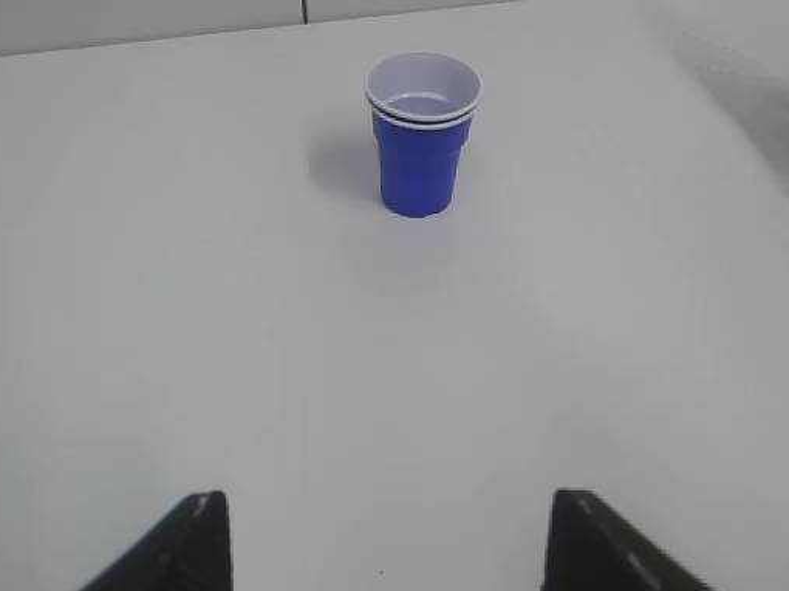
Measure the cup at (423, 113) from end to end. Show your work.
True span: about 10.5 cm
Opposite edges: (423, 53), (423, 215)
Span in pixels = 215 - 53 = 162 px
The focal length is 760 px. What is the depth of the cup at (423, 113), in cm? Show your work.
Distance = focal length * true span / span in pixels = 760 * 10.5 / 162 = 49.3 cm
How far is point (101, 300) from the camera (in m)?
0.472
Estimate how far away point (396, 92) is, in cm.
50.9
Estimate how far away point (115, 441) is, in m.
0.409
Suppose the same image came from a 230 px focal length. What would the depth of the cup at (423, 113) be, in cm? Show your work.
Distance = focal length * true span / span in pixels = 230 * 10.5 / 162 = 14.9 cm
